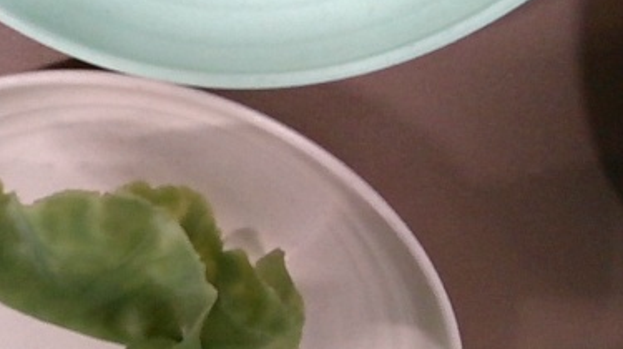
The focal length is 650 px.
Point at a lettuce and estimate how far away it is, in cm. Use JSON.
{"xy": [128, 266], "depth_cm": 12.8}
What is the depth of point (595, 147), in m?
0.171
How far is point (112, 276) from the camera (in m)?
0.128
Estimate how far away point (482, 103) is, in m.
0.168
